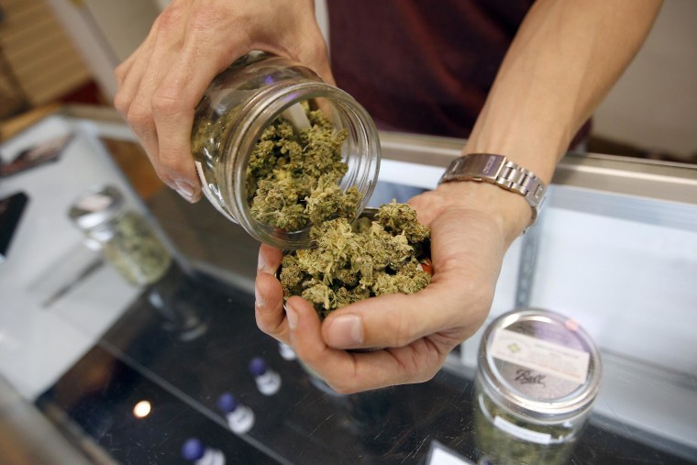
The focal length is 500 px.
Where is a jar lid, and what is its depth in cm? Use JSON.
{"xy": [539, 365], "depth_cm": 30.6}
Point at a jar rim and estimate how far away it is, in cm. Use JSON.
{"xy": [252, 134], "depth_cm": 25.8}
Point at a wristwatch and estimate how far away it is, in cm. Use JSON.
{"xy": [499, 177], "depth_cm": 32.3}
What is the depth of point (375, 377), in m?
0.262
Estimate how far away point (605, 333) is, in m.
0.328
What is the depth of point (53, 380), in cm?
40.5
